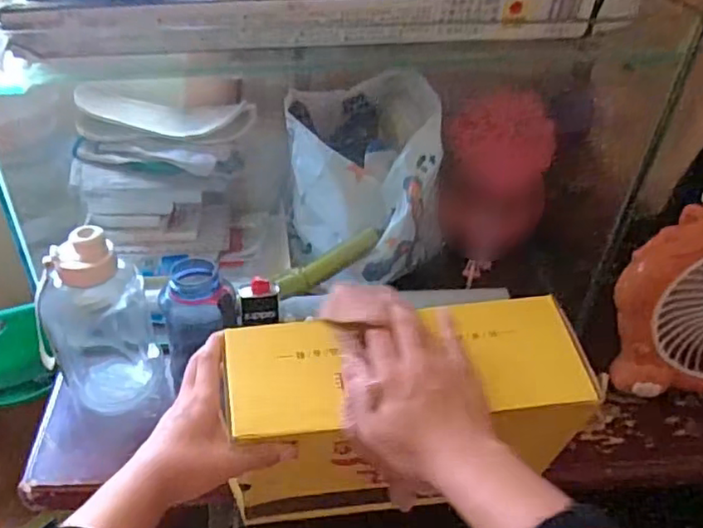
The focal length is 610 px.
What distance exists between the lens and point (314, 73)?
92.9cm

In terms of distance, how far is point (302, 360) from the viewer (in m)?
0.530

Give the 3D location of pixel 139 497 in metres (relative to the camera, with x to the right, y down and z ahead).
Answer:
(-0.151, 0.167, 0.406)

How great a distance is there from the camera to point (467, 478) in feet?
1.333

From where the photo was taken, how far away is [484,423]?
1.535ft

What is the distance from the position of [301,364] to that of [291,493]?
15.3cm

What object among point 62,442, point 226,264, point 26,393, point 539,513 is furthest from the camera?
point 26,393

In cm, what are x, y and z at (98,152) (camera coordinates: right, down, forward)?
(-37.9, -16.5, 89.3)

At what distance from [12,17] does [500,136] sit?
24.60 inches

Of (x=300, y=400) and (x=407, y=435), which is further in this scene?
(x=300, y=400)

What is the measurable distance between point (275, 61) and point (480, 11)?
351 mm

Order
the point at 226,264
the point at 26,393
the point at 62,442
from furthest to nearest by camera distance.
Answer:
the point at 26,393, the point at 226,264, the point at 62,442

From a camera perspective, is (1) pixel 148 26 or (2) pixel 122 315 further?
(2) pixel 122 315

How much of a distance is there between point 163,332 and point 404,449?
1.335 ft

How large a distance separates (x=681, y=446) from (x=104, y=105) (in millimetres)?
917

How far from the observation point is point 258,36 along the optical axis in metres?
0.652

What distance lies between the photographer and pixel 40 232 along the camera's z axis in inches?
35.51

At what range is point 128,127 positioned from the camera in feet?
2.949

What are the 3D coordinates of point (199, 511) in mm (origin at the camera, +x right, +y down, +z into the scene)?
(-255, 415, 961)

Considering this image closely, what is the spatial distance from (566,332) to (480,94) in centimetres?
43.4

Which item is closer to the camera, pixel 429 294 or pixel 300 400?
pixel 300 400

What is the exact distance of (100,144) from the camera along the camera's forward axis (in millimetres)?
895

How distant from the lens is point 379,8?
0.649 metres
